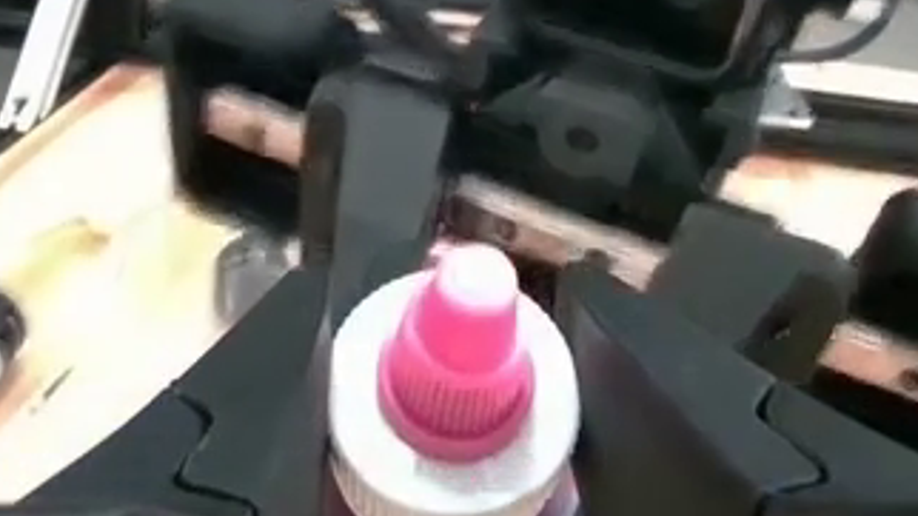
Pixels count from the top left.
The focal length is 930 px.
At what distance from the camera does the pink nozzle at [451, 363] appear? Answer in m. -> 0.080 m.
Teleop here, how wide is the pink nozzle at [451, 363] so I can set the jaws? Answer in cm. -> 1.2 cm.
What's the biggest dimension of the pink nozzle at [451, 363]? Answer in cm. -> 1.9 cm.
